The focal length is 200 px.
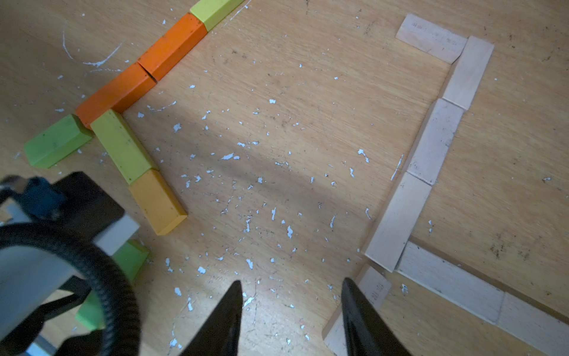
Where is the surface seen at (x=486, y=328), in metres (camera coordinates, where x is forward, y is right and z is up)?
(0.181, 0.183, -0.129)

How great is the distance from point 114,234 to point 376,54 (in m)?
0.311

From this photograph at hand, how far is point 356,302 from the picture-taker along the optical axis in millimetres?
77

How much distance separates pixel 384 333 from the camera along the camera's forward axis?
0.063 meters

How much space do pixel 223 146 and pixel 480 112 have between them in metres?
0.296

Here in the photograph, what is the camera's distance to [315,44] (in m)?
0.255

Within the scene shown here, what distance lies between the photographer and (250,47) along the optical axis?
0.847ft

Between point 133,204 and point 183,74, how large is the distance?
0.522ft

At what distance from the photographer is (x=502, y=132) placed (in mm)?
221

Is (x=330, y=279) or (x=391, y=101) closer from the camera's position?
(x=330, y=279)

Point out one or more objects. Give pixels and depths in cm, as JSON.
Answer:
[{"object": "pale blocks", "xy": [434, 141], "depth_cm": 20.8}, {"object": "lime block", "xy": [121, 145], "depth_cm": 22.1}]

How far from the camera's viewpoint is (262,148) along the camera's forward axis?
0.228m

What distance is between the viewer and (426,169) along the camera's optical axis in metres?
0.202

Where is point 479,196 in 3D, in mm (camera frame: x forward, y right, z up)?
(207, 201, -19)

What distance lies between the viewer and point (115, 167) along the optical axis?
231 mm

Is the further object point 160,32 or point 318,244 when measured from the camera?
point 160,32

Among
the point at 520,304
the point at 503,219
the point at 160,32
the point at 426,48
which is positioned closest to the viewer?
the point at 520,304

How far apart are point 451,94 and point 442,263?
16.7cm
